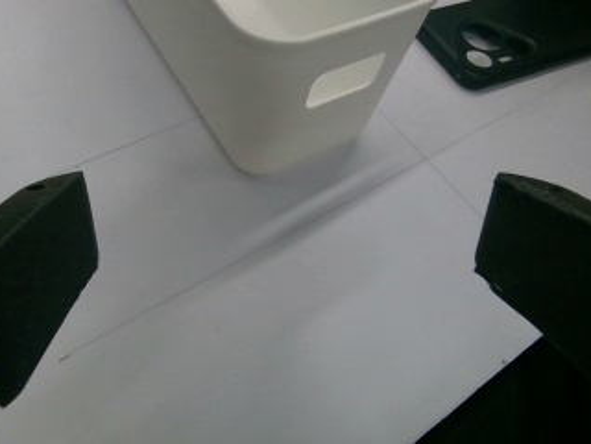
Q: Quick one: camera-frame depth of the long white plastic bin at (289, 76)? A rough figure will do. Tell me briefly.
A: Around 0.15 meters.
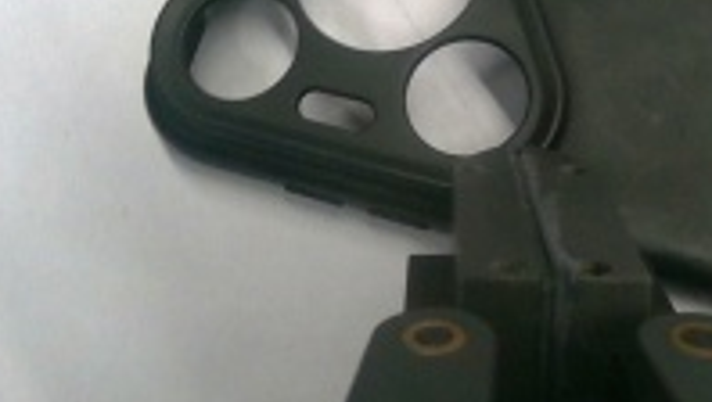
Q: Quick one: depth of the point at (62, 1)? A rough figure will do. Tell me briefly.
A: Around 0.14 meters.
